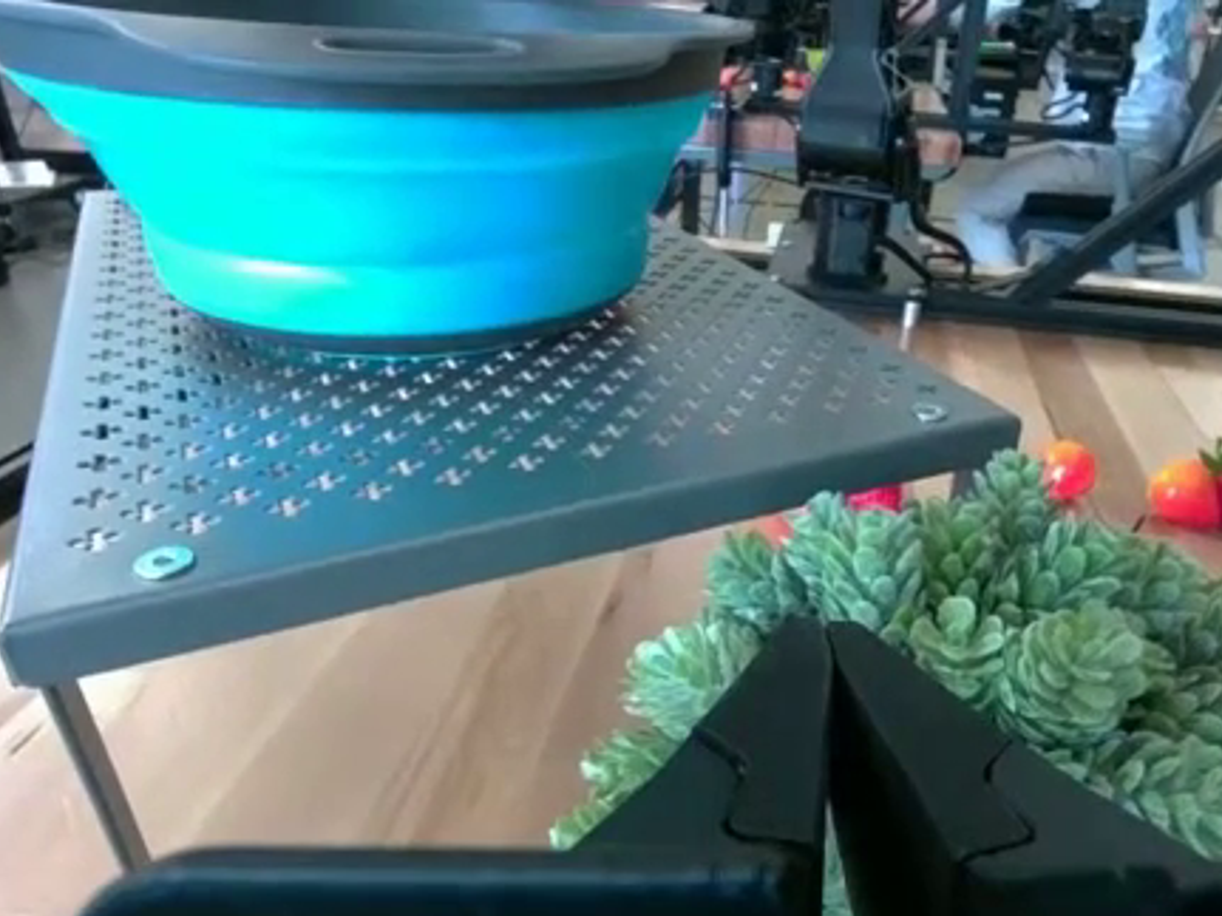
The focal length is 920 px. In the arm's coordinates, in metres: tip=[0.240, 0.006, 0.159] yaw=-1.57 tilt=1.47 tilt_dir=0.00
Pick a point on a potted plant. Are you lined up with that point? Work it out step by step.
Potted plant: pixel (1016, 639)
Where the gripper would land if lowered vertically: below the picture
Offset right in the picture ≈ 0.041 m
Offset up in the picture ≈ 0.049 m
Picture right, in the arm's axes = (cos(yaw), sin(yaw)) = (cos(-1.57), sin(-1.57)) = (0.001, -1.000)
Picture up, in the arm's axes = (-sin(yaw), cos(yaw)) = (1.000, 0.001)
Move = offset right × picture right + offset up × picture up = 0.041 × (0.001, -1.000) + 0.049 × (1.000, 0.001) = (0.049, -0.041) m
Target = tip + move = (0.240, 0.006) + (0.049, -0.041) = (0.289, -0.035) m
Distance to move = √(0.049² + (-0.041)²) = 0.064 m
Lined up (within 0.02 m)? 0.064 ≥ 0.02, so no
